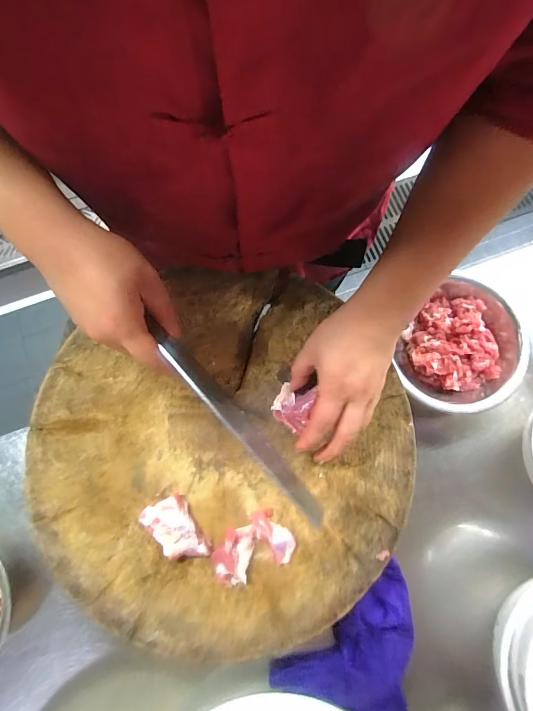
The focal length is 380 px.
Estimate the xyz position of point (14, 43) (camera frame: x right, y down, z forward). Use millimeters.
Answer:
(-127, -157, 192)

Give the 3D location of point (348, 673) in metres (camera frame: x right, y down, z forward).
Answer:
(0.085, 0.333, 0.400)

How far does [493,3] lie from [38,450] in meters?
0.496

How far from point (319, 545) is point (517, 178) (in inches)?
14.50

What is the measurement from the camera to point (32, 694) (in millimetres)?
429

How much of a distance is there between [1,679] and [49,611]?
0.085 metres

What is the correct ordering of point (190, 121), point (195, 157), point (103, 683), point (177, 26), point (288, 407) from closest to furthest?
point (177, 26), point (190, 121), point (195, 157), point (288, 407), point (103, 683)

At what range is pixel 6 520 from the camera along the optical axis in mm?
473

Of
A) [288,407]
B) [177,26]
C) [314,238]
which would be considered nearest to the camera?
[177,26]

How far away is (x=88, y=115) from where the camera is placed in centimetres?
23.0

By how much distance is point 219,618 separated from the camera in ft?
1.219

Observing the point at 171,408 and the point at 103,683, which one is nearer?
the point at 171,408

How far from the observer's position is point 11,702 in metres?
0.428

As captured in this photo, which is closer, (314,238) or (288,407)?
(314,238)

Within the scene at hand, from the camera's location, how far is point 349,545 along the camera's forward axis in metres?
0.384

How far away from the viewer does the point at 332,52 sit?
20.0cm

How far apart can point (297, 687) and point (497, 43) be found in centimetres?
56.6

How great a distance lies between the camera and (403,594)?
1.371ft

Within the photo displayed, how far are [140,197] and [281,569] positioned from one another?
1.197 ft

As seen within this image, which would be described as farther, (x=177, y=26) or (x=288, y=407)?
(x=288, y=407)

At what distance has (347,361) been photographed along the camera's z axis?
34.8cm

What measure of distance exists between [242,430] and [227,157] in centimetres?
26.9

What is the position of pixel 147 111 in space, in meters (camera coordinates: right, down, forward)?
(-0.071, -0.145, 0.227)
